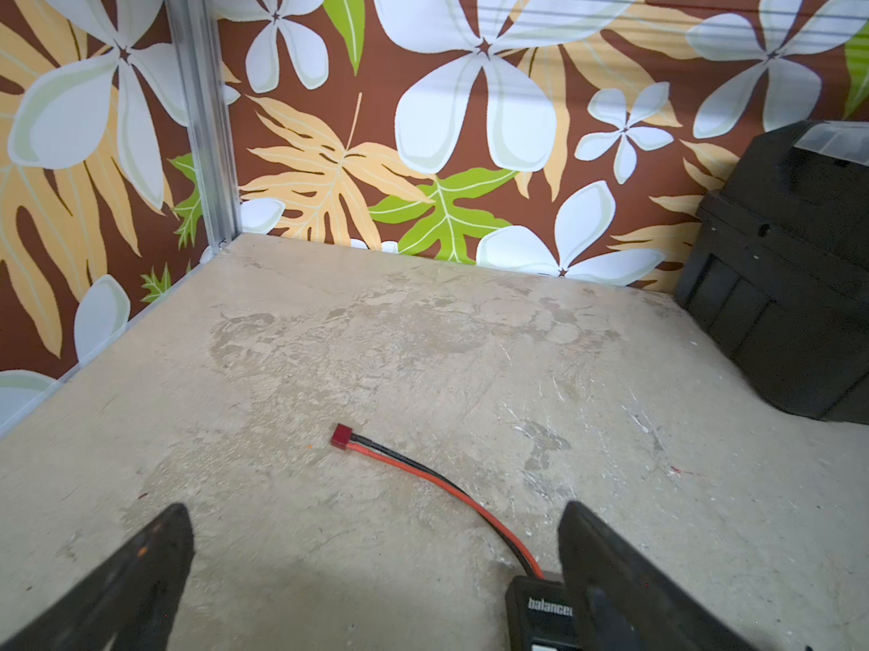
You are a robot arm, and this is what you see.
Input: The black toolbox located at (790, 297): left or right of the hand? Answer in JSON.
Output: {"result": "right"}
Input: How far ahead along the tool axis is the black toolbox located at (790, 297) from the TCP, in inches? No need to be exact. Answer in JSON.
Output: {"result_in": 8}
